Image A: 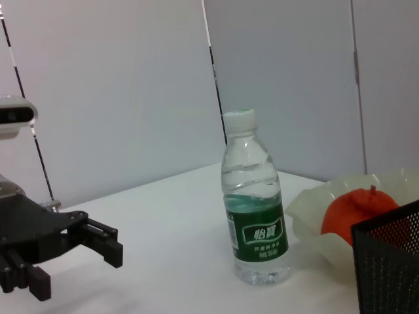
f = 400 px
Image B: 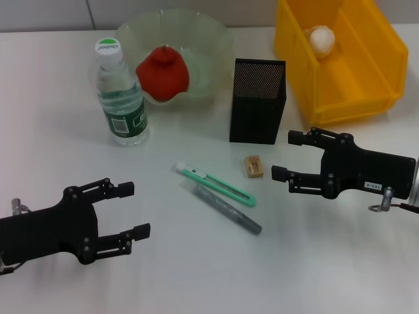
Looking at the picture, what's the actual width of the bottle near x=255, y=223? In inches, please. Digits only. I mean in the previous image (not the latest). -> 2.3
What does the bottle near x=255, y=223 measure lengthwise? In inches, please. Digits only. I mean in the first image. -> 6.9
